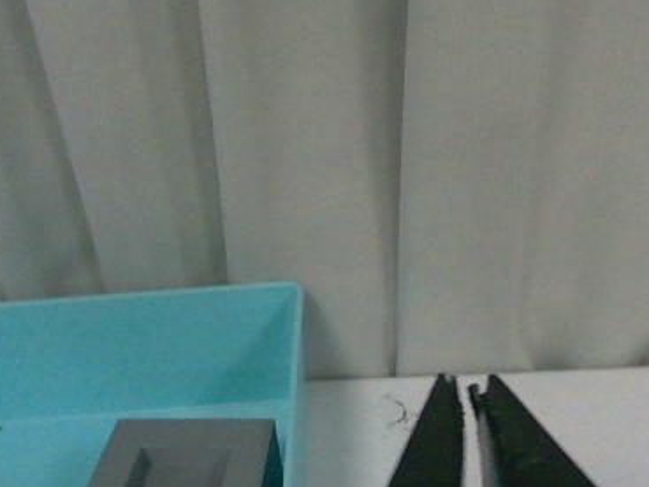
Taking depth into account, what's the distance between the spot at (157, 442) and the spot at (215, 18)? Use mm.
Estimated: 229 mm.

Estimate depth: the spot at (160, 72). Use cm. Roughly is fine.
Somewhere near 40 cm.

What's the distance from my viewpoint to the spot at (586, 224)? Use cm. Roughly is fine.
About 45 cm.

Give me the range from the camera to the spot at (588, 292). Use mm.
About 482 mm from the camera.

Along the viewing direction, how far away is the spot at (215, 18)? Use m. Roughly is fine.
0.36 m.

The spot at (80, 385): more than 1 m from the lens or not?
no

